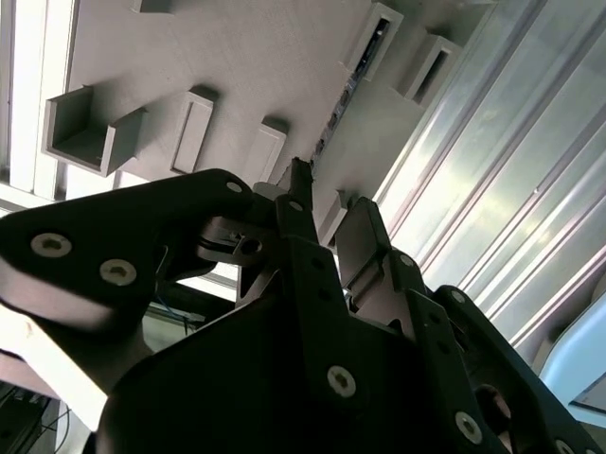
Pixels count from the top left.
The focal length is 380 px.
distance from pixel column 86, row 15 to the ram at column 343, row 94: 15.2 centimetres.
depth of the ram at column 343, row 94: 21.9 centimetres.
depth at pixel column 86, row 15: 20.9 centimetres.
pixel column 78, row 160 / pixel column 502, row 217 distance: 28.3 centimetres.
